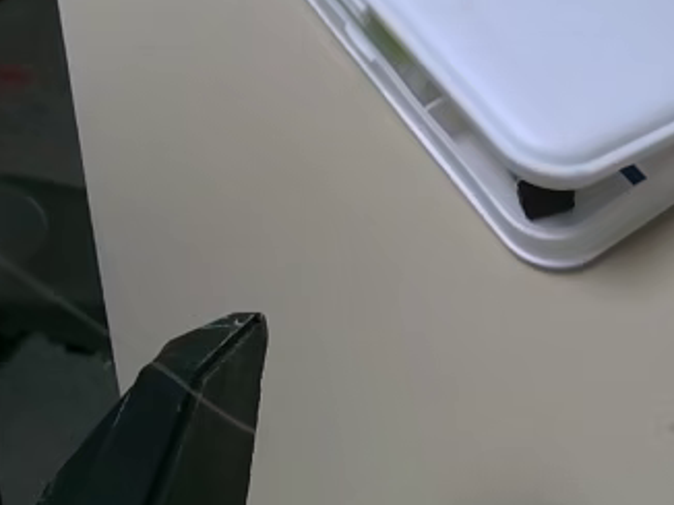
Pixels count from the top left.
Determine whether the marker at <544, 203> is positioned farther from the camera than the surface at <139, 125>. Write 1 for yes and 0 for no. 0
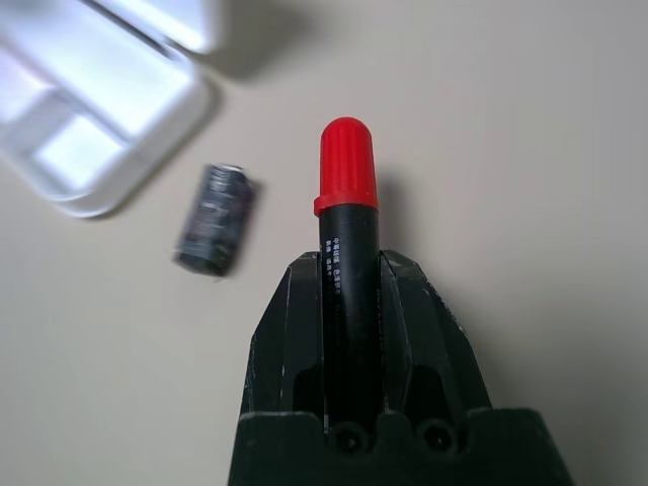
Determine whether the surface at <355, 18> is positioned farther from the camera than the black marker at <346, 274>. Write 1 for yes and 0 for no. 1
